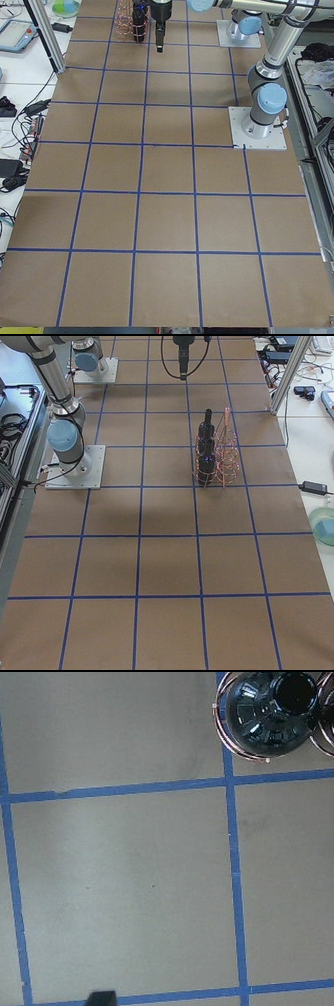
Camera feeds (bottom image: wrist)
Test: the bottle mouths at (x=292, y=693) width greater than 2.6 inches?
No
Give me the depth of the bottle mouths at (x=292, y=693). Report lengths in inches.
12.9 inches.
